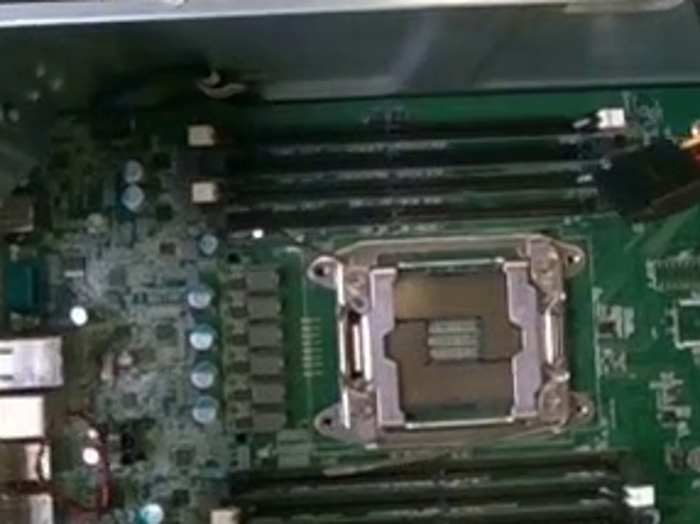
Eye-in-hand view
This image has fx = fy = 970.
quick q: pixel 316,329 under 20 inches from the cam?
yep
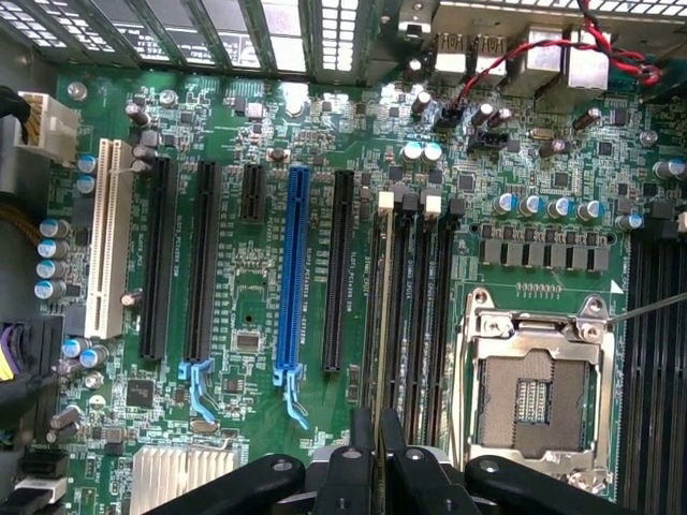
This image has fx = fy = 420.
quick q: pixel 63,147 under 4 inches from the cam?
nope
